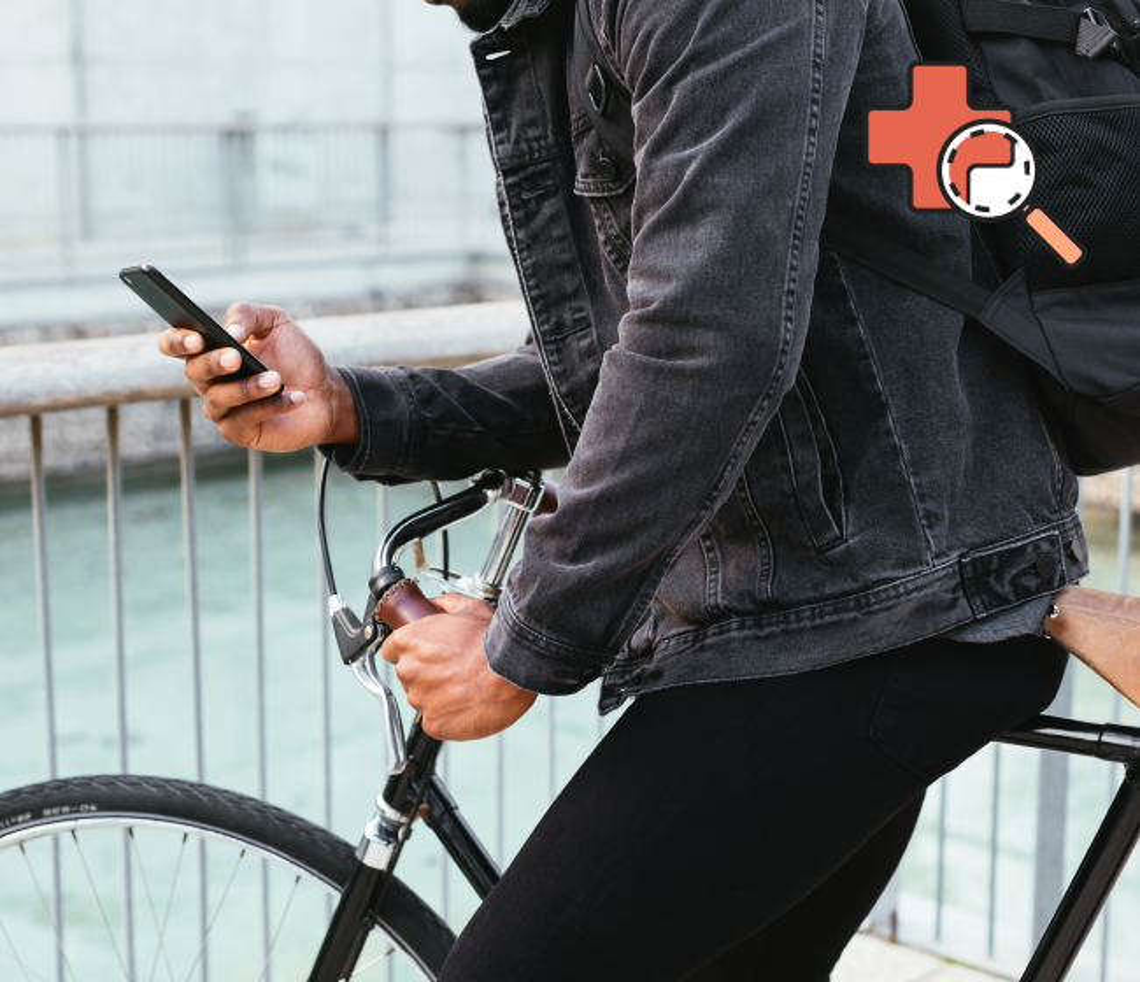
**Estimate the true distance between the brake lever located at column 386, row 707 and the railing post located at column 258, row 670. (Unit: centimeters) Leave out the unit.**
90.1

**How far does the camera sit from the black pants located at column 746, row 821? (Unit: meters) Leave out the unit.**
1.592

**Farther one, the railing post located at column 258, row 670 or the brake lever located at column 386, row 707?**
railing post

